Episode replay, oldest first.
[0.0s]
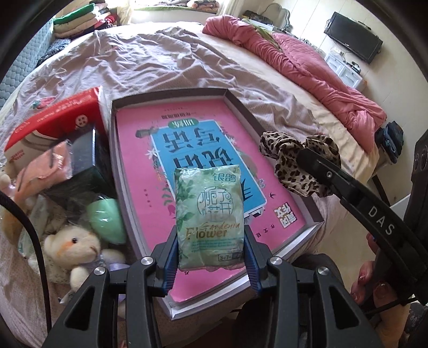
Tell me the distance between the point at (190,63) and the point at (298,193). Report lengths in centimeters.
44.0
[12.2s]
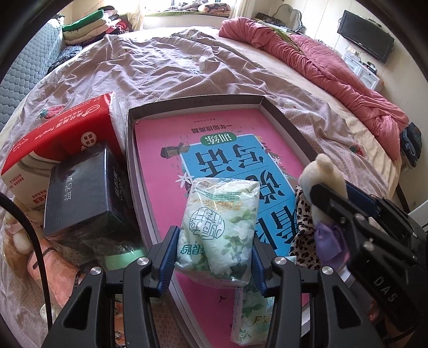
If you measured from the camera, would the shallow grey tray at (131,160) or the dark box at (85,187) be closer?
dark box
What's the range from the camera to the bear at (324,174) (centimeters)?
10.5
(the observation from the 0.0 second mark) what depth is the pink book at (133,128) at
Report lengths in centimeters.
21.7
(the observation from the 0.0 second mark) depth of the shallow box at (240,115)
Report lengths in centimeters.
28.3
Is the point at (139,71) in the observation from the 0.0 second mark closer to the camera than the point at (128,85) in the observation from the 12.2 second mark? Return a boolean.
False
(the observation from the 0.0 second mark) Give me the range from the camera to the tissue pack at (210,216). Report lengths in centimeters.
10.1
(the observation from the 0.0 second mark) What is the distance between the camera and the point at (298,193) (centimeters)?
13.4
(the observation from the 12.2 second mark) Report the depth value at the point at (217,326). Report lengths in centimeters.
10.3
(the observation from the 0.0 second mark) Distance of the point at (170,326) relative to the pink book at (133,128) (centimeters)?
26.6
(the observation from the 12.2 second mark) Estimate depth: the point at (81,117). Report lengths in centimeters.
10.7
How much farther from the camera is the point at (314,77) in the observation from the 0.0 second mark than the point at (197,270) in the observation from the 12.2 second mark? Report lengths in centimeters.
43.1
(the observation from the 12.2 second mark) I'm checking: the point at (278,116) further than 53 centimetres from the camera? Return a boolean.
False
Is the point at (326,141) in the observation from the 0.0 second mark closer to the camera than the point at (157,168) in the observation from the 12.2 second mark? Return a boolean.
True
